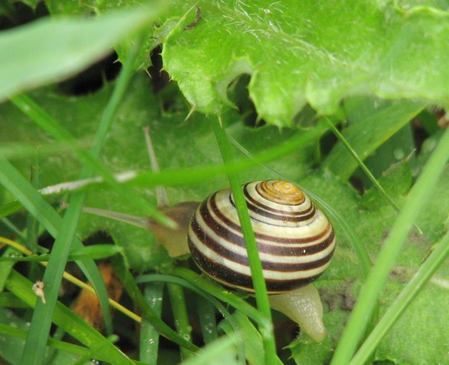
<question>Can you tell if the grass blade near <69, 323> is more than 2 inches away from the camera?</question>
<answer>Yes</answer>
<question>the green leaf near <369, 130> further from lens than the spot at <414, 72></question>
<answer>Yes</answer>
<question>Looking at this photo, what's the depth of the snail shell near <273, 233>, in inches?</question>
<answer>4.5 inches</answer>
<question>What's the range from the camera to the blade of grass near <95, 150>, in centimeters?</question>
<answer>9.7 centimeters</answer>
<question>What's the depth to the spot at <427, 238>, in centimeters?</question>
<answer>11.7 centimeters</answer>
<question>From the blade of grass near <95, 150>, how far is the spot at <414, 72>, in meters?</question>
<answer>0.040 meters</answer>
